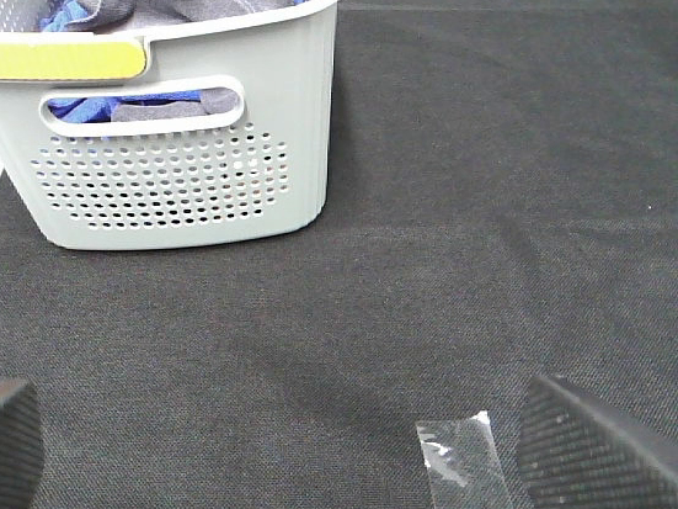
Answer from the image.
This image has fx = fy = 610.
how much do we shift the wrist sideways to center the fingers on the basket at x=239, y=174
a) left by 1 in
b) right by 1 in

a)

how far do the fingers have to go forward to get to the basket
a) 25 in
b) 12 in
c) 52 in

b)

